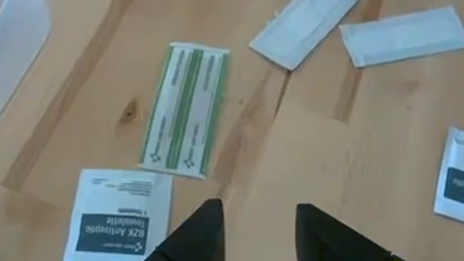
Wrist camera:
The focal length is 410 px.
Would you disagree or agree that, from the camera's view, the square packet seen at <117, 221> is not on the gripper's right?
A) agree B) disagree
A
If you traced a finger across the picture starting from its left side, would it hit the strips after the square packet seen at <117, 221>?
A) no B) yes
B
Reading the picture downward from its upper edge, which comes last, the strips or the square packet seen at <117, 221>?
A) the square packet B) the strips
A
